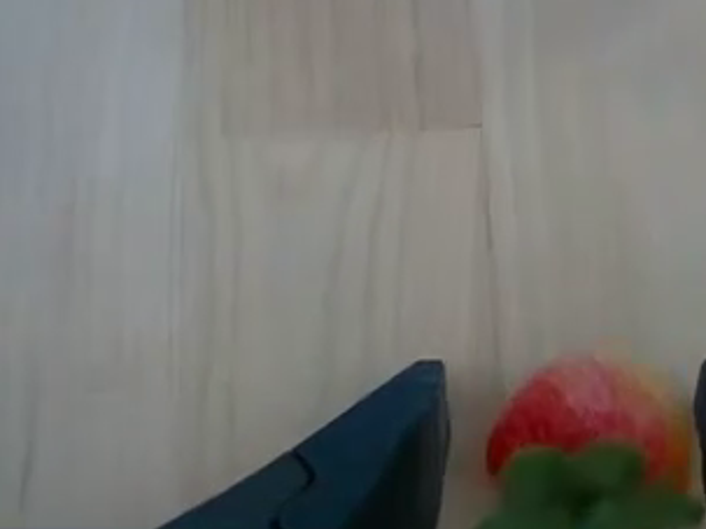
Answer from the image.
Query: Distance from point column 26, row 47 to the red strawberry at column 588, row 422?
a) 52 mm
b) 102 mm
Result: b
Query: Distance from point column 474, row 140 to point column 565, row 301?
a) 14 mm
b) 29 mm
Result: b
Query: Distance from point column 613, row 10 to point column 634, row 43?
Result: 7 mm
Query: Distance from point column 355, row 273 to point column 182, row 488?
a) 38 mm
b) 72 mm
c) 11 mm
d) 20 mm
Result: a
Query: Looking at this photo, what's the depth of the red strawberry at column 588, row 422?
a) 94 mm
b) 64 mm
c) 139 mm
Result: a
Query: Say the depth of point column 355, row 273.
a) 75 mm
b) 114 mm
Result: b
